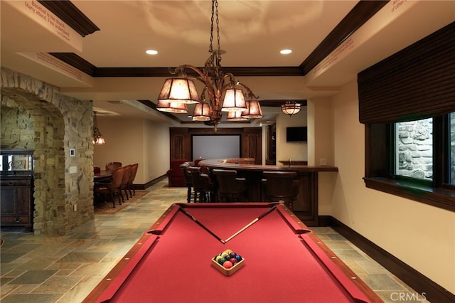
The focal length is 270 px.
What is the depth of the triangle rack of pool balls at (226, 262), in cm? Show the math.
Edge pixels: (218, 271), (239, 254)
Physical span ≈ 15.4 cm
Apparent span = √((239 − 218)² + (271 − 254)²) = 27 px
Distance = focal length × physical span / apparent span = 270 × 15.4 / 27 = 154.0 cm
